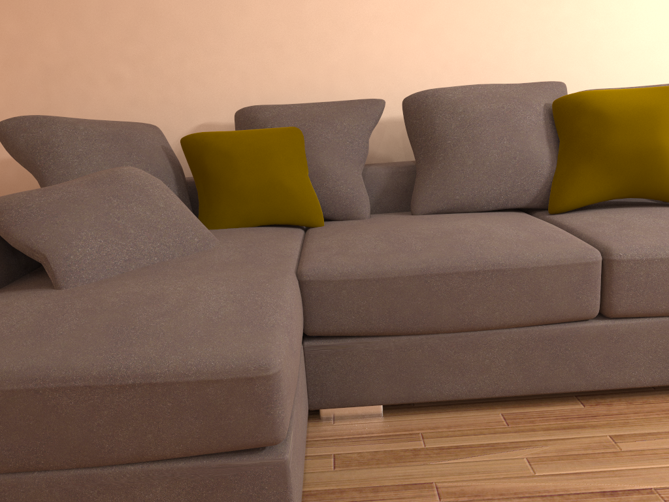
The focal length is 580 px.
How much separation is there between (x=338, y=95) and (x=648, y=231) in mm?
1735

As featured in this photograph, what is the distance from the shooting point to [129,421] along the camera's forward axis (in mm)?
1269

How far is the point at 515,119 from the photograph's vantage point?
253 cm

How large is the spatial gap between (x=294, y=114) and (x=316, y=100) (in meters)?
0.40

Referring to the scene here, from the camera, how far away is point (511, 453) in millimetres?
1751

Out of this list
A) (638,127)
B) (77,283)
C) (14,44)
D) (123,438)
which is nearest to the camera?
(123,438)

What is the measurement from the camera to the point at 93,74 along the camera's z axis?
3102 mm

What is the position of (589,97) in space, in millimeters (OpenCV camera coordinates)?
(1074, -645, 2439)

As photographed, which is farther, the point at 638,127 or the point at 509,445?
the point at 638,127

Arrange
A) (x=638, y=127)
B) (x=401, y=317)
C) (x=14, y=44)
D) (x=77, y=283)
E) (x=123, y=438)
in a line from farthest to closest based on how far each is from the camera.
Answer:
1. (x=14, y=44)
2. (x=638, y=127)
3. (x=401, y=317)
4. (x=77, y=283)
5. (x=123, y=438)

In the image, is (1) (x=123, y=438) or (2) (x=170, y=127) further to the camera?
(2) (x=170, y=127)

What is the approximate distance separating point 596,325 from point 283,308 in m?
1.07

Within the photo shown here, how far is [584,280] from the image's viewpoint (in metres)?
1.87

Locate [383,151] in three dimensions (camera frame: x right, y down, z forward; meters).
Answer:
(0.27, -0.55, 3.21)

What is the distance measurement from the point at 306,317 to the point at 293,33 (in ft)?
5.88

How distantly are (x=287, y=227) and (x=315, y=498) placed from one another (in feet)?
4.12

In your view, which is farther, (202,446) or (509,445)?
(509,445)

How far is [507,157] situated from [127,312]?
5.65 ft

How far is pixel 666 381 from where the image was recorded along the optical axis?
1.96 meters

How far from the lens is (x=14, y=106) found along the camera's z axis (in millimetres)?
3137

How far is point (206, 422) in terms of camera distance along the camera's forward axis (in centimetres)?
127

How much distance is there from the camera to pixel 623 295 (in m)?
1.89

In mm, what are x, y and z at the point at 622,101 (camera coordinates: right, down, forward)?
(1181, -611, 2372)
